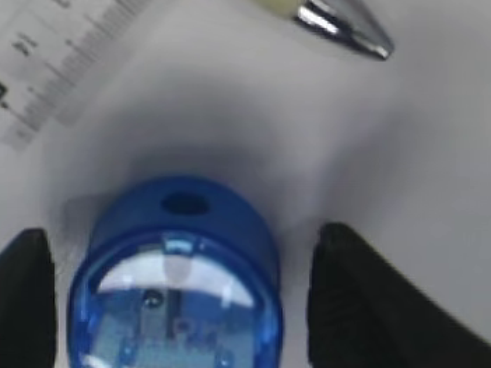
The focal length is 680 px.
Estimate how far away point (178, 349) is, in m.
0.117
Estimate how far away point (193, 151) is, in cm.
12.1
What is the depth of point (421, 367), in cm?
7.5
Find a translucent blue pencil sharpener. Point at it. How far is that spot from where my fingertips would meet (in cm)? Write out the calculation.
Where the fingertips would meet: pixel (176, 246), depth ~ 12.1 cm
Translucent blue pencil sharpener: pixel (176, 301), depth ~ 11.3 cm
Ahead = object depth - fingertip depth = 11.3 - 12.1 = -0.8 cm
Right of the fingertips ~ 0.0 cm
Down from the fingertips ~ 0.7 cm
Distance = sqrt(ahead**2 + right**2 + down**2) = sqrt((-0.8)**2 + 0.0**2 + 0.7**2) = 1.1 cm
